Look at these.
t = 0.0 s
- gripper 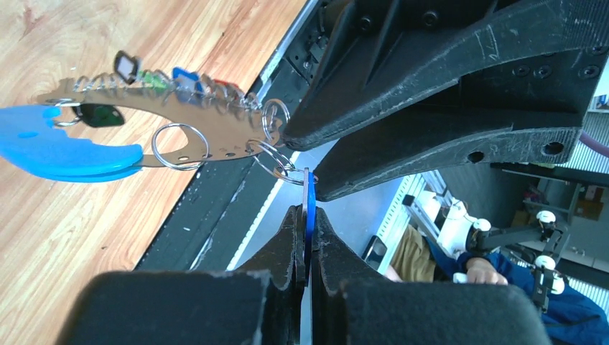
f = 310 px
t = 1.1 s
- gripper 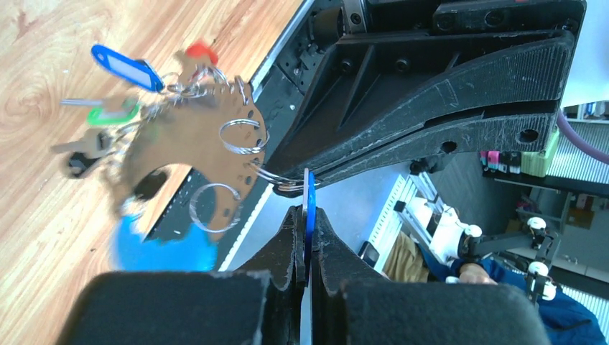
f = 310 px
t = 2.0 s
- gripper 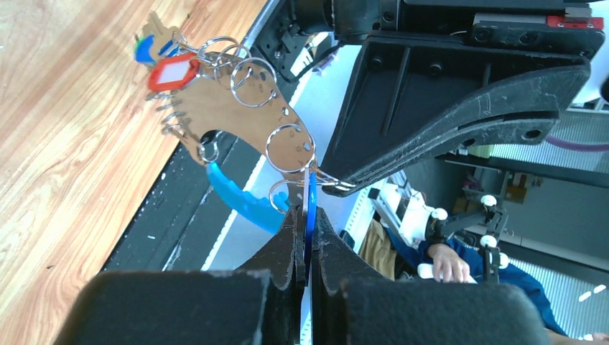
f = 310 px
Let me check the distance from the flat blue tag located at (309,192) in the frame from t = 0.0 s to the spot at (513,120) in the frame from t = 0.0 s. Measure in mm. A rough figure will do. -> 98 mm
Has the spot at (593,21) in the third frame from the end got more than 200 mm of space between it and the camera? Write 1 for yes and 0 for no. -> 0
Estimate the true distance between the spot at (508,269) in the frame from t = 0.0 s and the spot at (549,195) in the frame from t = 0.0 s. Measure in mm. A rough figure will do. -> 5213 mm
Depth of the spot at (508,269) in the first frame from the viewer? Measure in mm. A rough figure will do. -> 959 mm
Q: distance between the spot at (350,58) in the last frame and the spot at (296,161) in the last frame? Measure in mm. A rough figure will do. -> 514 mm
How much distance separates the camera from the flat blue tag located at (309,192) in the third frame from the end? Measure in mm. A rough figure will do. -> 120 mm
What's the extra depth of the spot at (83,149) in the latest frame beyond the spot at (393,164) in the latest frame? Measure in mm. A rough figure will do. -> 135 mm
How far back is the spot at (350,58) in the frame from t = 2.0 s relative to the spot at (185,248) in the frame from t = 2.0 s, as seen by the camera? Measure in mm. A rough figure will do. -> 214 mm
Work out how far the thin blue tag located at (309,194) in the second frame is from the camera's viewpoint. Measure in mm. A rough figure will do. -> 118 mm
